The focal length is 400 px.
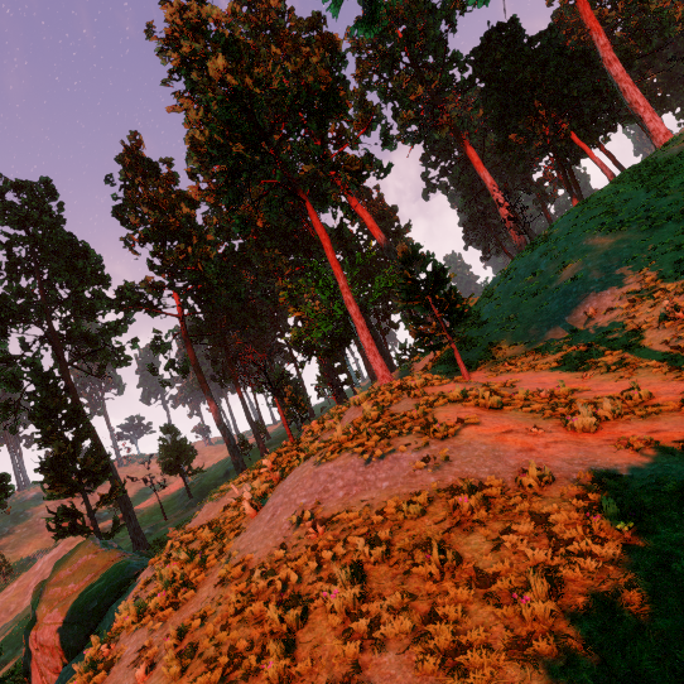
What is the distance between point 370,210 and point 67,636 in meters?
55.6

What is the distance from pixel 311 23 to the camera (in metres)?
34.3

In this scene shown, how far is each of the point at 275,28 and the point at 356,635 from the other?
4258 cm

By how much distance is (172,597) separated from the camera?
7.80m

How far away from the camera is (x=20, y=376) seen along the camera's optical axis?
105 feet

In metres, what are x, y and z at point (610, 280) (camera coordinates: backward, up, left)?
(-17.43, 2.57, -11.46)

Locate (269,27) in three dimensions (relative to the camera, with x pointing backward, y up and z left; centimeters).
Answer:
(-3624, 2707, 625)

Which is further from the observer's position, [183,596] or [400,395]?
[400,395]

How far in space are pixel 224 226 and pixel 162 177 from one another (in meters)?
10.4

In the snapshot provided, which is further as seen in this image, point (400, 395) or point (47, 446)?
point (47, 446)

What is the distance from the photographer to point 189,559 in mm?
8792

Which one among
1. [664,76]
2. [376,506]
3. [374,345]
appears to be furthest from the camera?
[664,76]

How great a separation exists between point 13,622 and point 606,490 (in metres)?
47.9

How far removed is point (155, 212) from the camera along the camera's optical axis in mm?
33295

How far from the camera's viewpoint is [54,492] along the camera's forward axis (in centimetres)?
2596

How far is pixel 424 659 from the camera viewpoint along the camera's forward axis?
387cm

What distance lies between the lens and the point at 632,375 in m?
11.3

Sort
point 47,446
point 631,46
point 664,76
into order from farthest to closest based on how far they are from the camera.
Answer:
1. point 664,76
2. point 631,46
3. point 47,446

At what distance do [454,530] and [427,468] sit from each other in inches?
68.6

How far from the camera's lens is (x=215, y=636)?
19.0ft

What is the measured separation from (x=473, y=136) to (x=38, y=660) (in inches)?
2733

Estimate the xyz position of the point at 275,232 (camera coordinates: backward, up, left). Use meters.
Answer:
(-42.90, 11.32, 6.93)

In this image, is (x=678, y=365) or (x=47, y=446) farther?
(x=47, y=446)
